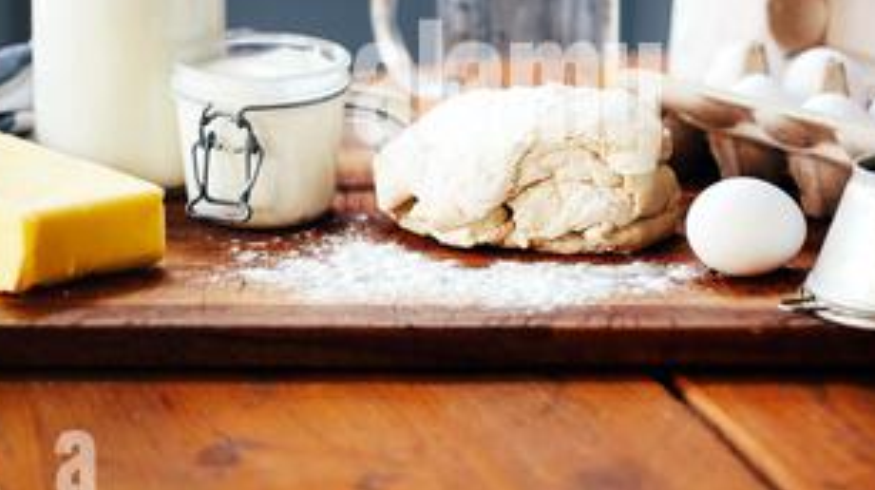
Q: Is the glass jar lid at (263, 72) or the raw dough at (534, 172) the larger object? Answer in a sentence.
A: Regardless of how they appear in the image, the bigger of the raw dough at (534, 172) and the glass jar lid at (263, 72) is the raw dough.
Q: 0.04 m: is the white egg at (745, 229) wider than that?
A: Yep
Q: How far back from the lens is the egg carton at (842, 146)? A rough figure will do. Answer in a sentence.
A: The depth of the egg carton at (842, 146) is 1.6 m.
